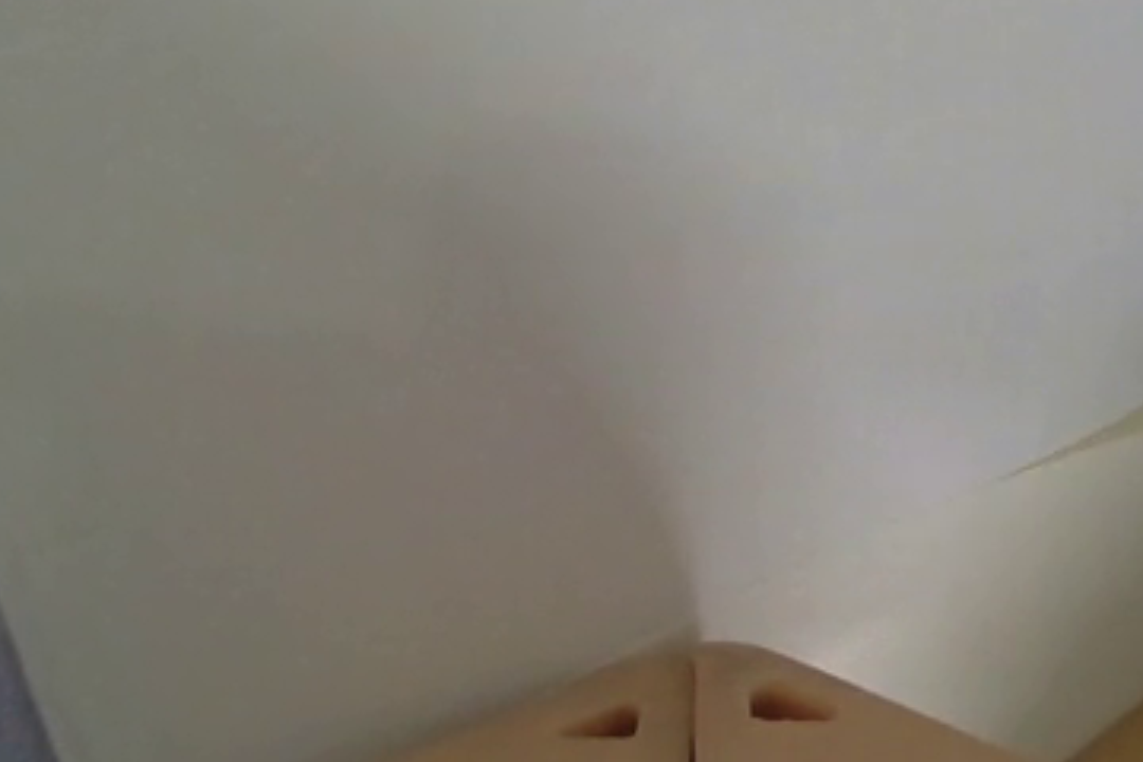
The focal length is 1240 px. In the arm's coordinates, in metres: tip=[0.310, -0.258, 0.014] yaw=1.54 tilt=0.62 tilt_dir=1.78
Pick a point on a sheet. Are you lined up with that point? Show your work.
Sheet: pixel (531, 39)
Where the gripper would land if lowered straight down: (681, 702)
Gap right in the image ≈ -0.013 m
Gap up in the image ≈ 0.051 m
Image right, in the arm's axes = (cos(yaw), sin(yaw)) = (cos(1.54), sin(1.54)) = (0.031, 1.000)
Image up, in the arm's axes = (-sin(yaw), cos(yaw)) = (-1.000, 0.031)
Move = gap right * image right + gap up * image up = -0.013 * (0.031, 1.000) + 0.051 * (-1.000, 0.031) = (-0.051, -0.011) m
Target = tip + move = (0.310, -0.258) + (-0.051, -0.011) = (0.259, -0.269) m
Distance to move = sqrt((-0.051)^2 + (-0.011)^2) = 0.052 m
Lined up (within 0.02 m)? 0.052 >= 0.02, so no
